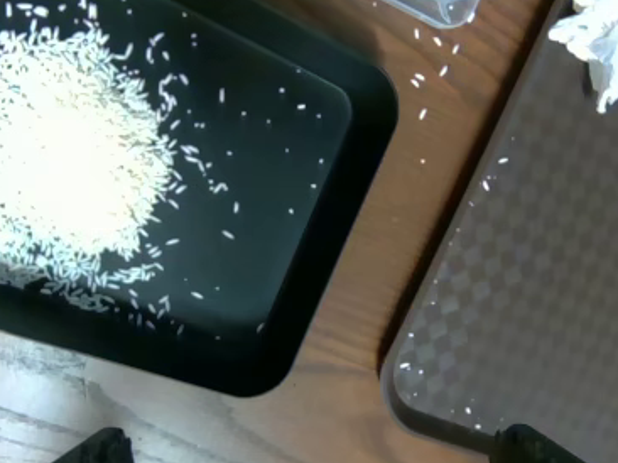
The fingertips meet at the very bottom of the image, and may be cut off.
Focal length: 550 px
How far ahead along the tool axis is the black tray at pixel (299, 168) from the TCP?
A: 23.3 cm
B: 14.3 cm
A
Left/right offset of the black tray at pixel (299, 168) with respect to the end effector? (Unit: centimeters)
left: 0.5 cm
